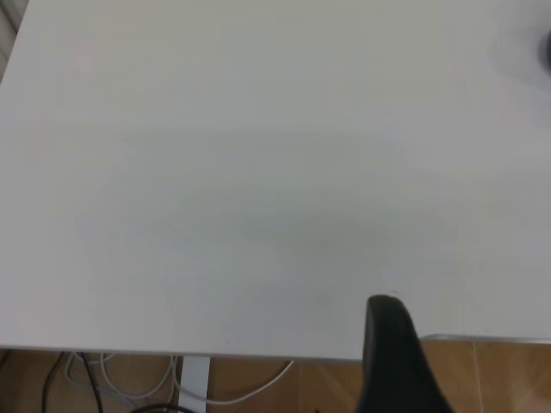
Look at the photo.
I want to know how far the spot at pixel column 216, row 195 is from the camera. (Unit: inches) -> Roughly 20.6 inches.
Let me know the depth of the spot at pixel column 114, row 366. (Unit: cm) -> Roughly 119.7 centimeters.
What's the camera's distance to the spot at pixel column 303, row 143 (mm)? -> Looks like 549 millimeters.
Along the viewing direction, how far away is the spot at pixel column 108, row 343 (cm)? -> Roughly 46.2 centimeters from the viewpoint.
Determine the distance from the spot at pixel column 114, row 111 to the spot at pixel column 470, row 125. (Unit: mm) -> 377 millimeters or so.
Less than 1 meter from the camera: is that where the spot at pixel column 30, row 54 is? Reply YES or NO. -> YES
